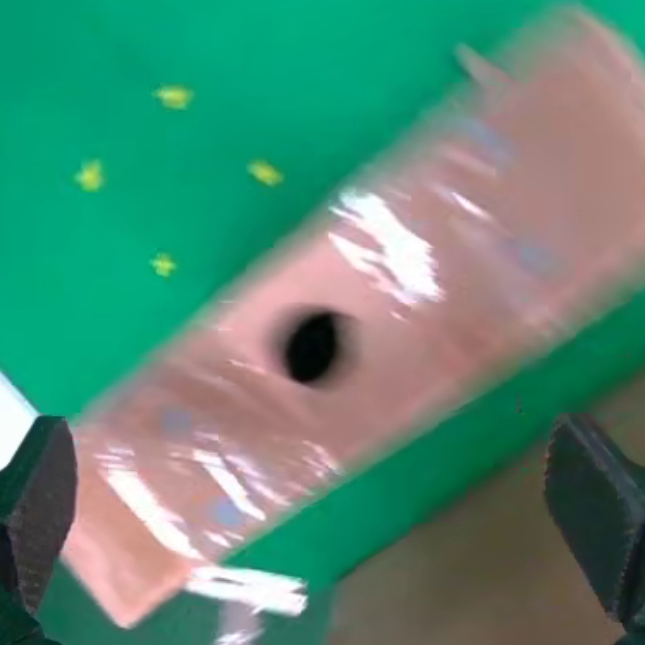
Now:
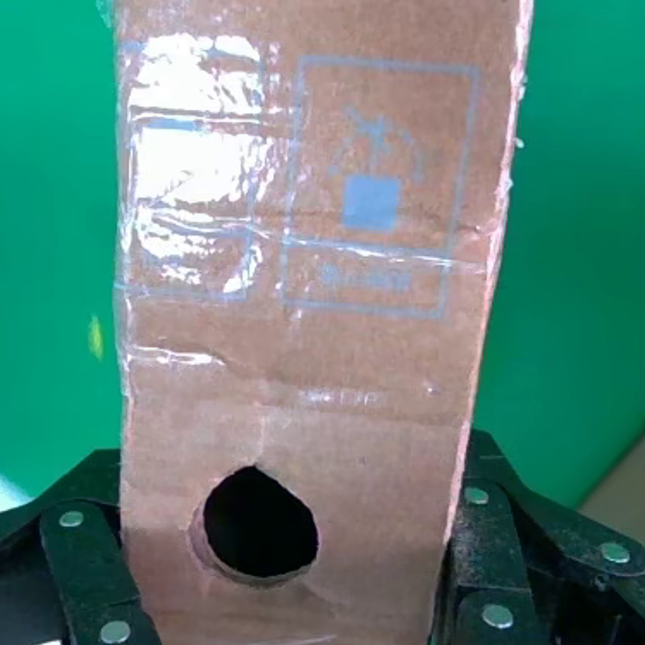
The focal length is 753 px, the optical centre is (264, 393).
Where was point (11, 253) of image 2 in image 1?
out of view
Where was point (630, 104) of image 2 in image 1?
out of view
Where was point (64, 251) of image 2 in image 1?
[64, 42]
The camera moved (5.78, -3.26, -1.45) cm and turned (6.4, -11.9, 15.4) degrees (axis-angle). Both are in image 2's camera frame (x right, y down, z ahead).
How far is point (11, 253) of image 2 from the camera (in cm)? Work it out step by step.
In image 1: out of view, so can't triangulate
Depth ≈ 45.3 cm
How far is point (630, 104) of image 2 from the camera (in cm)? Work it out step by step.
In image 1: out of view, so can't triangulate
Depth ≈ 33.3 cm
